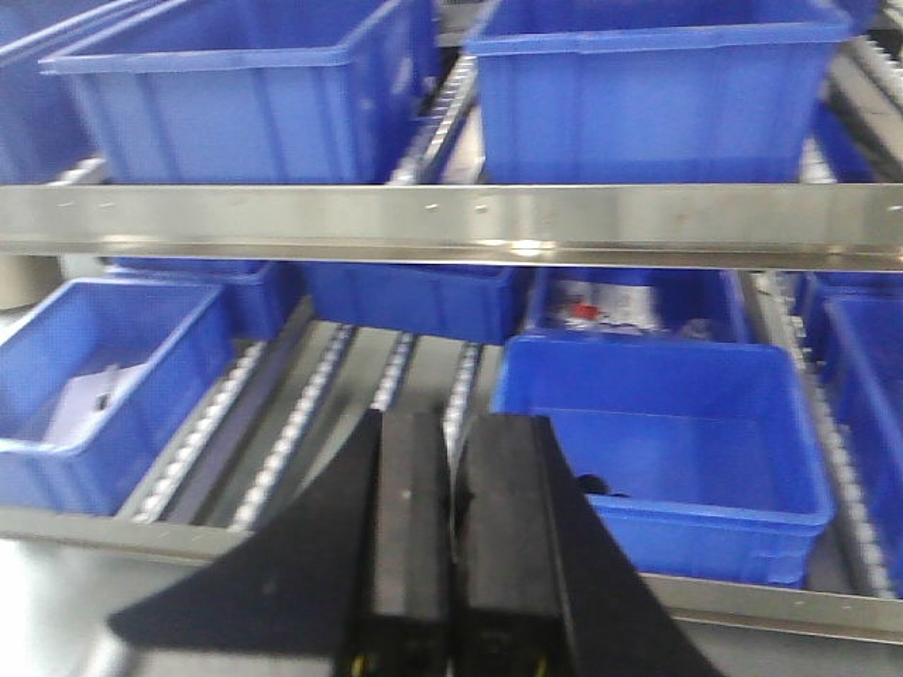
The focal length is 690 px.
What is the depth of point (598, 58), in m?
0.664
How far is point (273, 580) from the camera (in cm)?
7.2
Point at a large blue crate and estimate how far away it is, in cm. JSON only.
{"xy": [697, 436], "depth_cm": 124.0}
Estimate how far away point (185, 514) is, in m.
1.207
